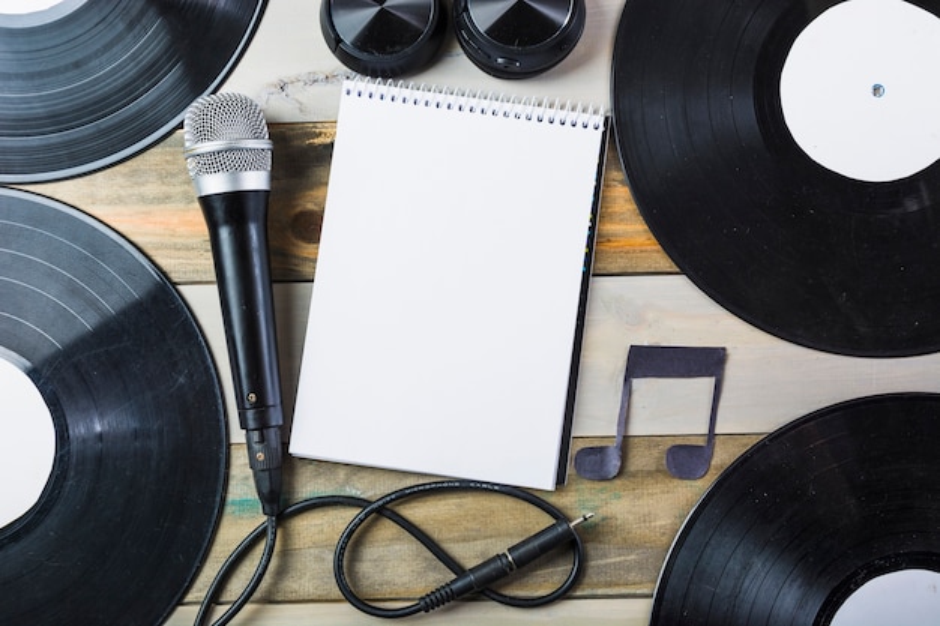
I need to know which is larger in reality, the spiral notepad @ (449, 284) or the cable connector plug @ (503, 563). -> The spiral notepad.
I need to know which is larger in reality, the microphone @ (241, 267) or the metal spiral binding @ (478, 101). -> The microphone.
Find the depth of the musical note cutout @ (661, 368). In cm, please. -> The camera is 85 centimeters from the musical note cutout @ (661, 368).
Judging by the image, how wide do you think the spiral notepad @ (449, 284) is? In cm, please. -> 15 centimeters or so.
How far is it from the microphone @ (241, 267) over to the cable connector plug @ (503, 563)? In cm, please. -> About 22 centimeters, straight-line.
